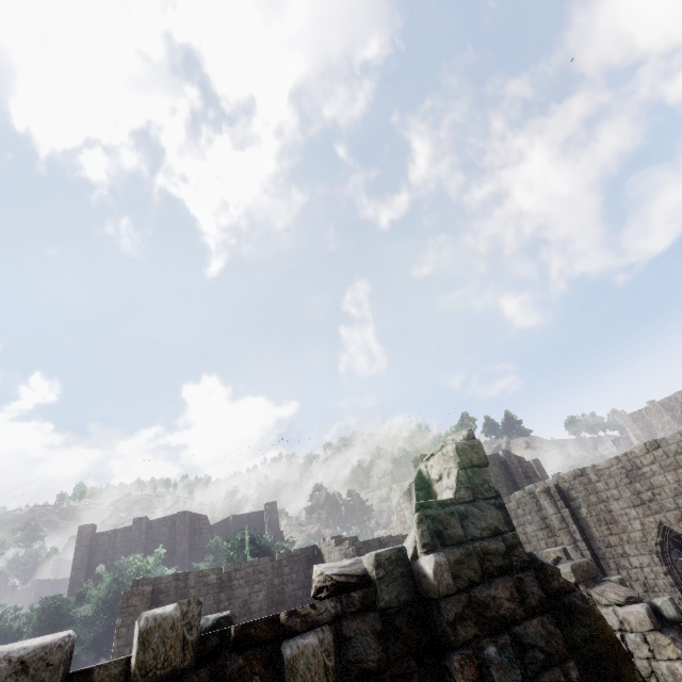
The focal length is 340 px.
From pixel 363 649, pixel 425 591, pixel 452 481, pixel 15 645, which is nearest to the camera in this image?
pixel 15 645

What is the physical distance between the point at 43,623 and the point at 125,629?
15.2 meters

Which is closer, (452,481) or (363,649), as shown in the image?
(363,649)

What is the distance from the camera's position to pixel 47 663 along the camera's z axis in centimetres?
216

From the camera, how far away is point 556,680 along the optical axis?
3.05m

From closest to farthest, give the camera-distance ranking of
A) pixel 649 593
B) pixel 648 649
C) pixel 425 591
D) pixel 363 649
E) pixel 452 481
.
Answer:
pixel 363 649 → pixel 425 591 → pixel 452 481 → pixel 648 649 → pixel 649 593

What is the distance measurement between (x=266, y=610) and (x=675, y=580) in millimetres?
18493

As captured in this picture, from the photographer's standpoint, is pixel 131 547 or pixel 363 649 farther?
pixel 131 547

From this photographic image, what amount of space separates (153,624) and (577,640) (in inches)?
163

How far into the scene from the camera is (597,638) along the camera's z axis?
12.2 feet

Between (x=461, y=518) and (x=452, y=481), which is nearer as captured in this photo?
(x=461, y=518)

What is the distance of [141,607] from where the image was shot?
644 inches

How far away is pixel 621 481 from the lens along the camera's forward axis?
15.0 m

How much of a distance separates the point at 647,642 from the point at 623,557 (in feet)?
37.1

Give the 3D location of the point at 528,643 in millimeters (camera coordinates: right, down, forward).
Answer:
(1726, 2788, 3146)

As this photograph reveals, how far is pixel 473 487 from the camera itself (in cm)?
398

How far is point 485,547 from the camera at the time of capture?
11.7ft

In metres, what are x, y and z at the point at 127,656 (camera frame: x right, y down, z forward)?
(-1.49, 2.20, 2.37)

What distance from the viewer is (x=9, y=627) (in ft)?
78.4

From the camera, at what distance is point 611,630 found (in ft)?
12.5

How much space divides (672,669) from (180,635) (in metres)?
8.60

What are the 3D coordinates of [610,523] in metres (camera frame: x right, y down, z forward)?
(12.06, 8.19, 15.28)

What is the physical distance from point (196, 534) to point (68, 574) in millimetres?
72165
